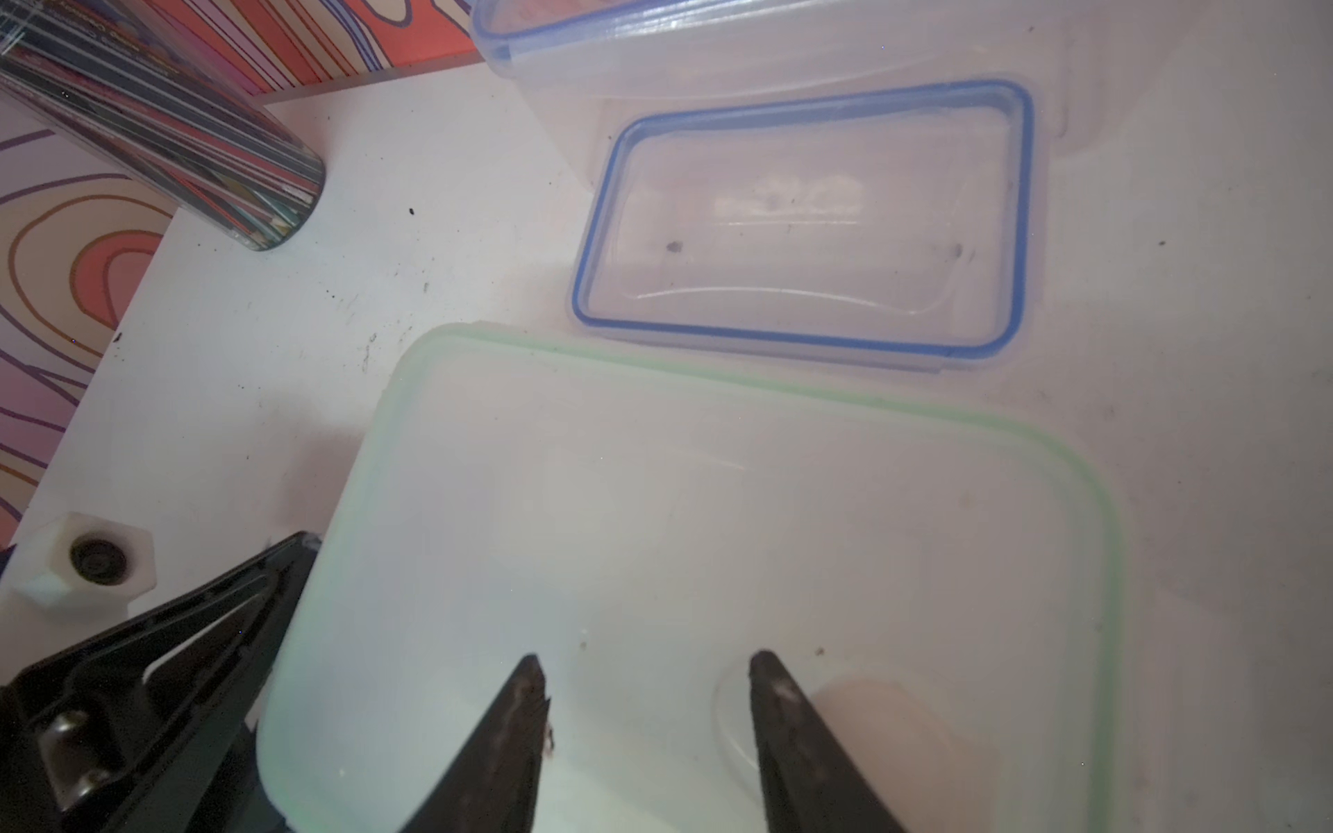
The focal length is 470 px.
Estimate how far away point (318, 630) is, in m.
0.144
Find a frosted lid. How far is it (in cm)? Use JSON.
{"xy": [816, 230], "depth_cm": 19.9}
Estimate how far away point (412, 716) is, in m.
0.136
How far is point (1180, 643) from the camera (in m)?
0.127
